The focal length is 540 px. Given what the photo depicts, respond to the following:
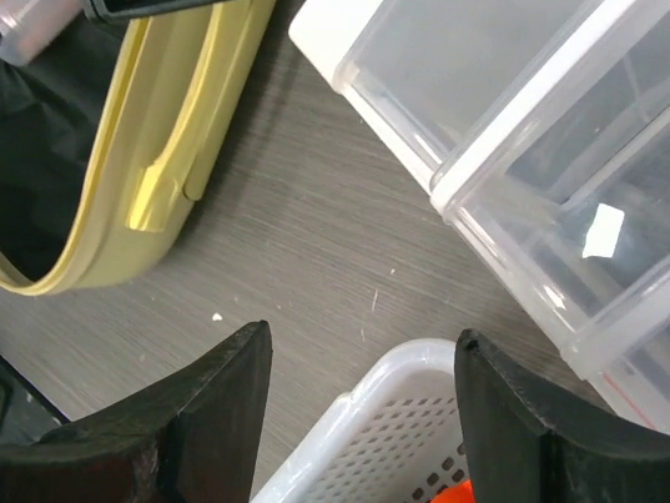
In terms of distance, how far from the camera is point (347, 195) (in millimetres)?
390

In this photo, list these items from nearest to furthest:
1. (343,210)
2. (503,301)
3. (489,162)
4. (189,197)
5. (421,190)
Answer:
1. (489,162)
2. (503,301)
3. (421,190)
4. (343,210)
5. (189,197)

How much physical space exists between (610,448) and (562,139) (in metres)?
0.276

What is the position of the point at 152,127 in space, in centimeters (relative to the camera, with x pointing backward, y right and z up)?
(-36.9, -12.0, 8.1)

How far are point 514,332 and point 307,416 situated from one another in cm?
17.3

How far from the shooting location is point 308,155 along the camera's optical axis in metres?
0.411

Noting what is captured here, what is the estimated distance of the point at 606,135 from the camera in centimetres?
29.4

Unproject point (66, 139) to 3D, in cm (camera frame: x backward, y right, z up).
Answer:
(-56.3, -26.7, 11.2)

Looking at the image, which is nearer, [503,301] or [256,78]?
[503,301]

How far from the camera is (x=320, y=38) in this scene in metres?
0.199

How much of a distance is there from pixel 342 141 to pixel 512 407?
0.325 metres

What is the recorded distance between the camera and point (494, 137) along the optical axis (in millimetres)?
162

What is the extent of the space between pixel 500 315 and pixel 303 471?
0.486 ft

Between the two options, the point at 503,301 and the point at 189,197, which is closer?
the point at 503,301

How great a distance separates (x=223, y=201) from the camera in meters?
0.459

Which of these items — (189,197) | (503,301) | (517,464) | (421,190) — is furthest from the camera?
(189,197)

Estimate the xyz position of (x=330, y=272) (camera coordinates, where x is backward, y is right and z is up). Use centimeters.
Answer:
(-39.7, -0.3, -1.6)

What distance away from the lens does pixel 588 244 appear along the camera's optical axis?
0.297 m

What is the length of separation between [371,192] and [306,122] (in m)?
0.080

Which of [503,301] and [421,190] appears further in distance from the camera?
[421,190]

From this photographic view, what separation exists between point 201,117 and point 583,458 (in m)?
0.357

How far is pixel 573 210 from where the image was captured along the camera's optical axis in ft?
0.993

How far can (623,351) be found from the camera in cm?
14.8
